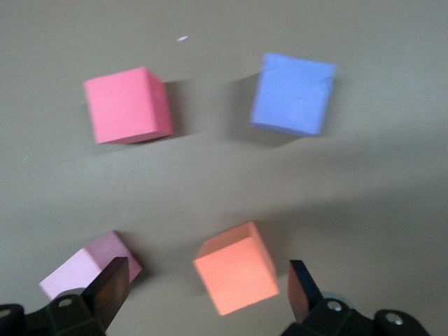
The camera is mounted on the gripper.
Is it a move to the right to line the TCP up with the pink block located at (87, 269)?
no
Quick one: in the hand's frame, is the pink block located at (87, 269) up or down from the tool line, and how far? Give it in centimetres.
down 4.3 cm
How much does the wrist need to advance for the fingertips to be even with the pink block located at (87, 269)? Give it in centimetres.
9.7 cm
